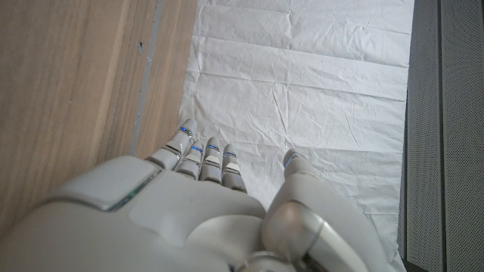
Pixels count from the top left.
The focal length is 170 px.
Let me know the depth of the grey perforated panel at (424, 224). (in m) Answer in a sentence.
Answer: The grey perforated panel at (424, 224) sits about 1.09 metres away.
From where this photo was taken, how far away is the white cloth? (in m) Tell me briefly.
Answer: Depth: 0.59 metres.
